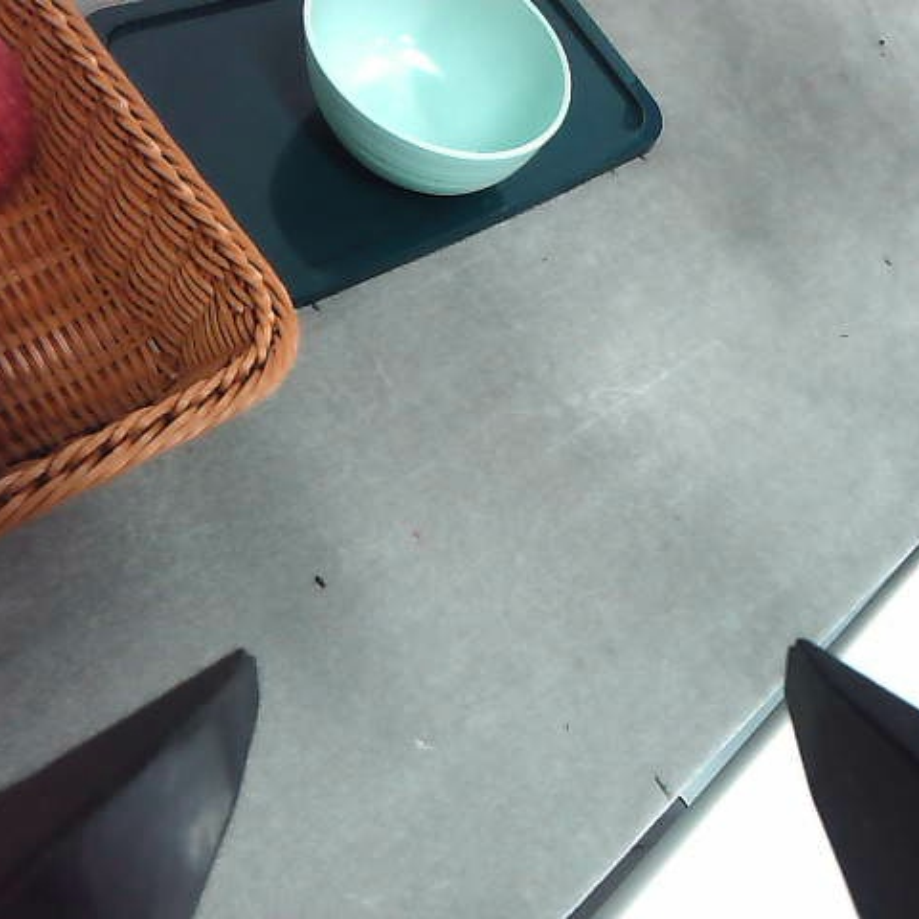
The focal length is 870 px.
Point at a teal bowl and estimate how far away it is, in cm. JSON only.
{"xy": [445, 94], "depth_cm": 44.3}
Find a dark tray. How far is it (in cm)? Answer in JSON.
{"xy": [219, 66], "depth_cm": 40.7}
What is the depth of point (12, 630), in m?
0.292
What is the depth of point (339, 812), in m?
0.307
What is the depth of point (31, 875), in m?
0.075
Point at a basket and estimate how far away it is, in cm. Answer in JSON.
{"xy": [142, 324], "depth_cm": 33.7}
